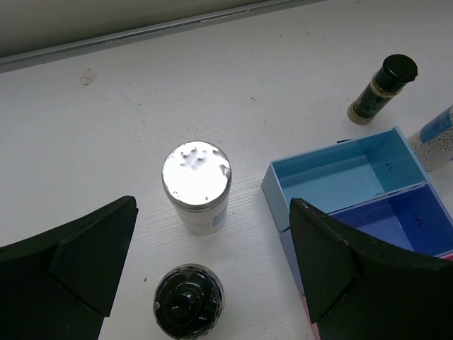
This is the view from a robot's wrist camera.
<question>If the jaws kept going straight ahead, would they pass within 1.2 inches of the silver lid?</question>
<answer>no</answer>
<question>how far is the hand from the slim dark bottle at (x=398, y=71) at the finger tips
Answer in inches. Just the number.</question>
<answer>12.4</answer>
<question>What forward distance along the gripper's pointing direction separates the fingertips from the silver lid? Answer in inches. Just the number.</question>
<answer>2.5</answer>
